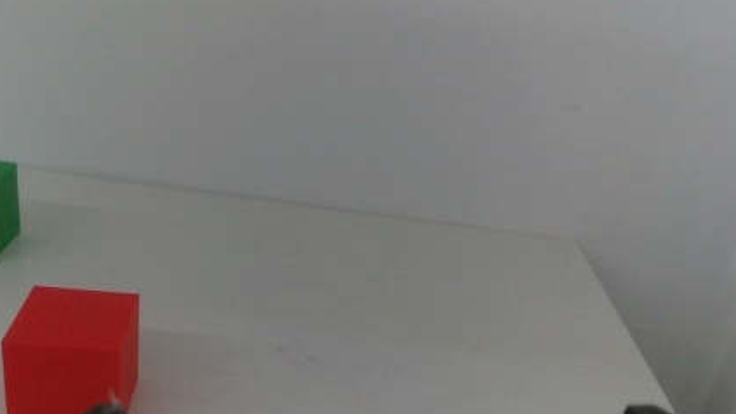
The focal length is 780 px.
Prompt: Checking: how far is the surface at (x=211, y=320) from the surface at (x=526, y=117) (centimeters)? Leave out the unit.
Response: 31.0

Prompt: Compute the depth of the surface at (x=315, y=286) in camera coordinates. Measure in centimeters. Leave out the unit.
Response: 53.0

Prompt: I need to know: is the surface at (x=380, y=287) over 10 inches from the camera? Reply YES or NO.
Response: YES

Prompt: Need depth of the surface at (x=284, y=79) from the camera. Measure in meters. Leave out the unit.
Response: 0.615

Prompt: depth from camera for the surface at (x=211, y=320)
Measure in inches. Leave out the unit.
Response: 18.5

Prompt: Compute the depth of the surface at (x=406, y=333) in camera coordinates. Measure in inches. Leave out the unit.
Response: 19.4

